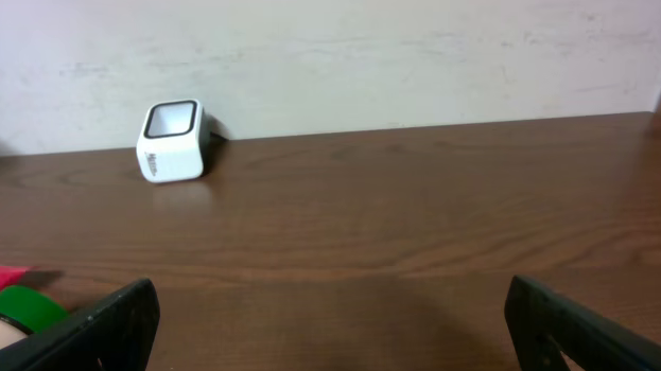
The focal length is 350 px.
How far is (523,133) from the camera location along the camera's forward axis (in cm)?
54.4

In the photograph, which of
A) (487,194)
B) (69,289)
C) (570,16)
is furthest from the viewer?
(570,16)

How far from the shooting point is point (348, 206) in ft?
1.364

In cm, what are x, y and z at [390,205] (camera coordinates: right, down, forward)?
(7.1, 2.3, 40.9)

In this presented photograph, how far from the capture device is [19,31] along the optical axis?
52.0cm

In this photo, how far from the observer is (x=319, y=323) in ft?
0.914

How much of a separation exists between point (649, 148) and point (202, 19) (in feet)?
2.176

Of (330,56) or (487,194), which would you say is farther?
(330,56)

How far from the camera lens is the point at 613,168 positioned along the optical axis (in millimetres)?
441

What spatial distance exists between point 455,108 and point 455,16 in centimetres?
14.4

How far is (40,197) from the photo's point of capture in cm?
49.3

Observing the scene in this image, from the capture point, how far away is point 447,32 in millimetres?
513

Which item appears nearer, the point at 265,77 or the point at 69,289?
the point at 69,289

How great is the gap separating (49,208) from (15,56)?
0.273 meters

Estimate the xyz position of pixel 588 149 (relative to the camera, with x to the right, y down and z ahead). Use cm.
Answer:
(36.3, -5.0, 48.3)

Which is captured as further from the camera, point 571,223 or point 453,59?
point 453,59

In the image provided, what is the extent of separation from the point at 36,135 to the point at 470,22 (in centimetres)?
76.1

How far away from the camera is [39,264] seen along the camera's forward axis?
367 mm

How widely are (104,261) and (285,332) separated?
0.227m

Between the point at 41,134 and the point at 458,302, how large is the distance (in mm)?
731

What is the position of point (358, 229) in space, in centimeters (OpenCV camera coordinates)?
(3.0, 4.8, 37.7)

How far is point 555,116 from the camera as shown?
0.584 metres

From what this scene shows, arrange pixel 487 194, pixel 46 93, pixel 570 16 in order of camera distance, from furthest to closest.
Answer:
pixel 46 93 → pixel 570 16 → pixel 487 194
